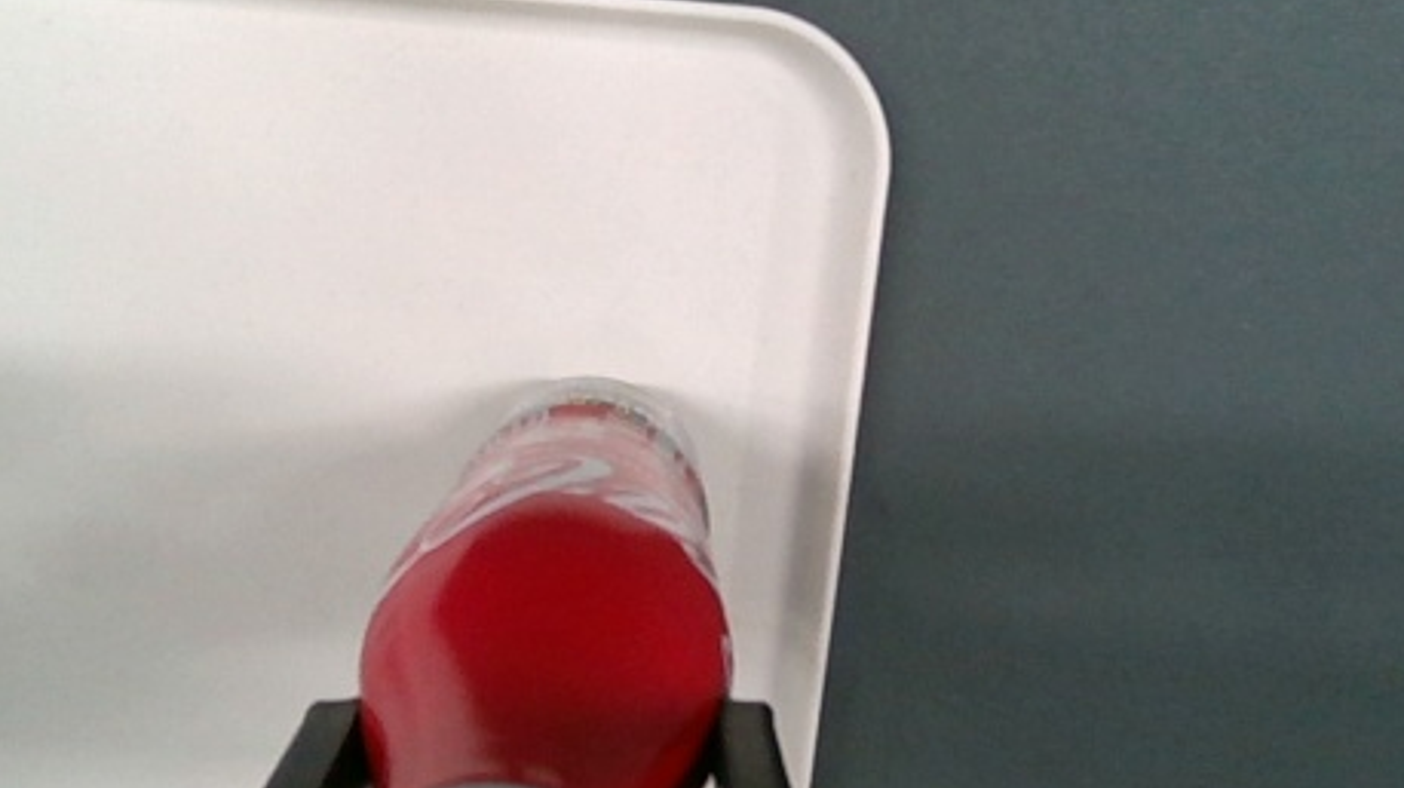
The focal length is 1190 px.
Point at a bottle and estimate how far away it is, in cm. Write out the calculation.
Position in the image: (547, 633)
Edge pixels: (362, 717), (698, 784)
Span in the image = √((698 − 362)² + (784 − 717)²) = 343 px
Actual span ≈ 4.2 cm
Depth = focal length × actual span ÷ span in the image = 1190 × 4.2 ÷ 343 = 14.6 cm
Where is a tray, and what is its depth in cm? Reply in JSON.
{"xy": [72, 302], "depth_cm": 28.6}
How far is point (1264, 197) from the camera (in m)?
0.284
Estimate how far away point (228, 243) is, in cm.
28.3
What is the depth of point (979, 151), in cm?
28.2
